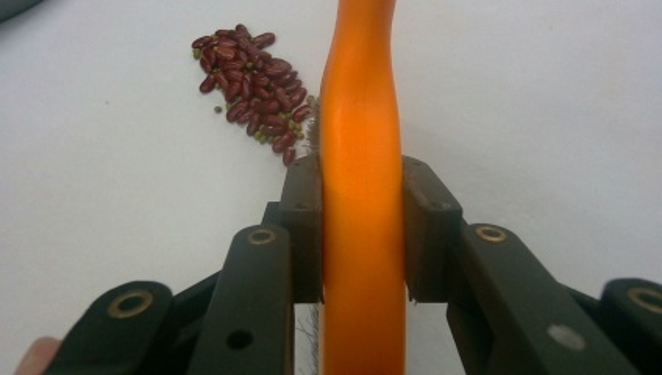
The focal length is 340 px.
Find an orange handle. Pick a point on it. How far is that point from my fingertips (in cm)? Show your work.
Where the fingertips would meet: at (357, 207), depth ~ 11.2 cm
Orange handle: at (361, 335), depth ~ 8.3 cm
Forward = object depth - fingertip depth = 8.3 - 11.2 = -2.9 cm
Right of the fingertips ~ -0.1 cm
Down from the fingertips ~ 3.0 cm
Distance = sqrt(forward**2 + right**2 + down**2) = sqrt((-2.9)**2 + (-0.1)**2 + 3.0**2) = 4.2 cm
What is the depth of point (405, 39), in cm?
22.2
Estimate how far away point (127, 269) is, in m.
0.183
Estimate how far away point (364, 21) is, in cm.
7.2
